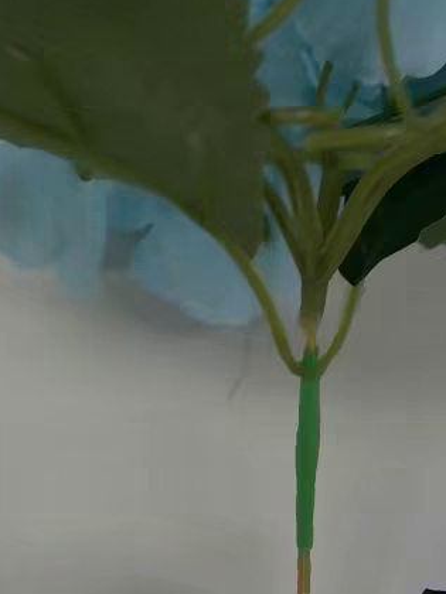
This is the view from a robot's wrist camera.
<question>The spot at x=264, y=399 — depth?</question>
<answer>15.3 cm</answer>
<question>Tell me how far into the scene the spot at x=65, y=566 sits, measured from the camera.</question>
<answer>15.9 cm</answer>
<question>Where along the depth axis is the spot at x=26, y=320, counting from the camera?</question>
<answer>16.1 cm</answer>
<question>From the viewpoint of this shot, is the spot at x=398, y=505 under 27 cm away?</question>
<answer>Yes</answer>
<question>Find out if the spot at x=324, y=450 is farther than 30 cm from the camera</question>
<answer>No</answer>
